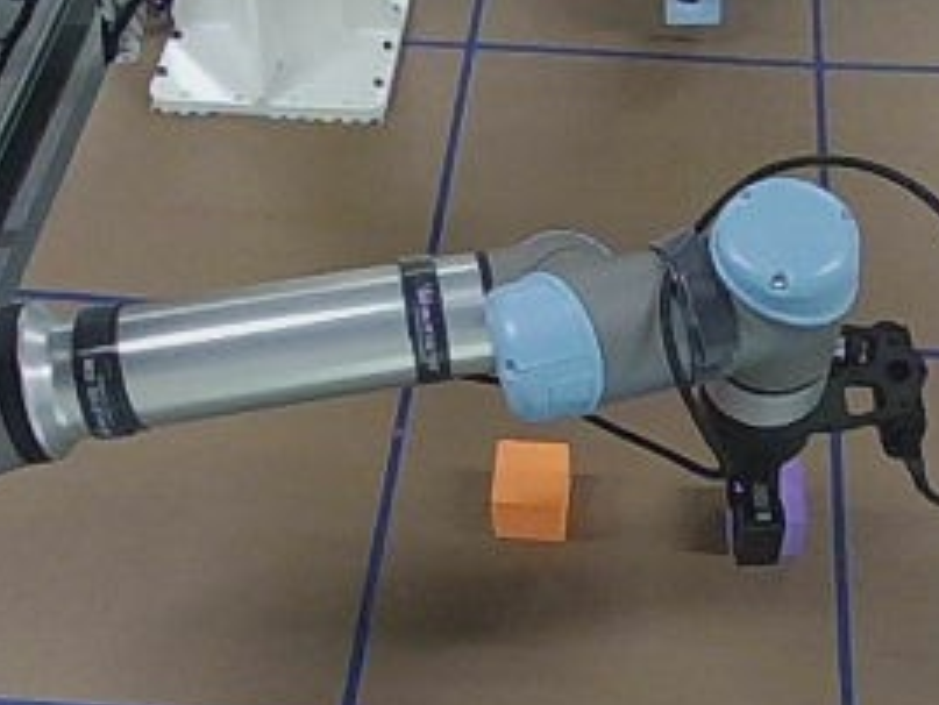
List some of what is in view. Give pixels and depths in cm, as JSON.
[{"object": "white pedestal column", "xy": [274, 8], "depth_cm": 136.4}]
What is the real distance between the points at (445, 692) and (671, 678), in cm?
18.4
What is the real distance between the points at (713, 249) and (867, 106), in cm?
83.5
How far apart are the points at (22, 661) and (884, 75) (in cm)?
105.8
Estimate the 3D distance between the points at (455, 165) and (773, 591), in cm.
57.1
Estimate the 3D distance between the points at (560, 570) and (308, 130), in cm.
59.3
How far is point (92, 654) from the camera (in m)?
1.057
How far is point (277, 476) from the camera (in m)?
1.151
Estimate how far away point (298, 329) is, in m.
0.748
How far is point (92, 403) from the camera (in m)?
0.733
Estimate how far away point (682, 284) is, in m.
0.653
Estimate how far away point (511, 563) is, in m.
1.103
